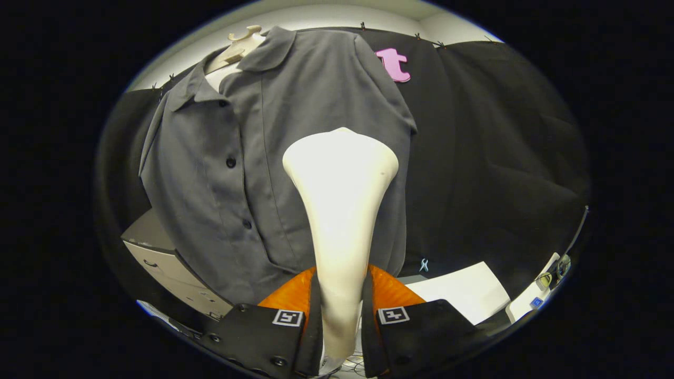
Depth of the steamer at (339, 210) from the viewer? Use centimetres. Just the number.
12.4
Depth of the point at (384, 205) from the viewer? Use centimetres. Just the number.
20.5
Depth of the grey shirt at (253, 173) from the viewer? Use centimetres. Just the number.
20.0
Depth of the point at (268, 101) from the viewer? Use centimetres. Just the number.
17.2
